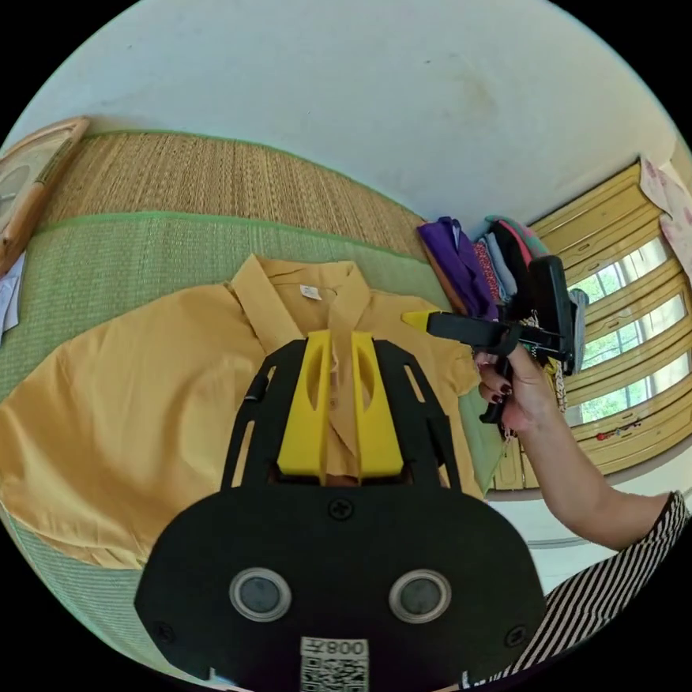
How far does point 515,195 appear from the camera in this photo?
0.77 meters

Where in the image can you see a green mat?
[133, 248]

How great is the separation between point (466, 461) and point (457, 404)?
146 mm

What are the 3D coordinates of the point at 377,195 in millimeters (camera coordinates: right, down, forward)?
(105, -494, 632)

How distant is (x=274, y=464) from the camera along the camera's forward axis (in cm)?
6.4

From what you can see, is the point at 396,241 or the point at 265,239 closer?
the point at 265,239

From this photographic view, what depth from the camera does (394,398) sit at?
8.4 centimetres

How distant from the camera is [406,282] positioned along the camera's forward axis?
1.802 ft

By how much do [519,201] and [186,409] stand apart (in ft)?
4.96

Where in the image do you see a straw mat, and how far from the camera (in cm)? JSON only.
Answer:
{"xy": [220, 178], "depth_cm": 29.6}

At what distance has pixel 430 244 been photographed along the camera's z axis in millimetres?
672

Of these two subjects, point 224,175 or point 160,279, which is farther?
point 224,175

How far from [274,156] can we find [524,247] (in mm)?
1165

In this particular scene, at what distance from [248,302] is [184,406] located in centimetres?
14.3

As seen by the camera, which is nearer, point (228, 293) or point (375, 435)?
point (375, 435)

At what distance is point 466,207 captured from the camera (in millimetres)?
829

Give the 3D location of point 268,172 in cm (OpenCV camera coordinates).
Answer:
(-16.2, -36.7, 37.0)

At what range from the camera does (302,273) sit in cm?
32.7

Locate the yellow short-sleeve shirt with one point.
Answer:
(141, 406)

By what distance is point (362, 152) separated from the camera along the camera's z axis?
0.49 metres
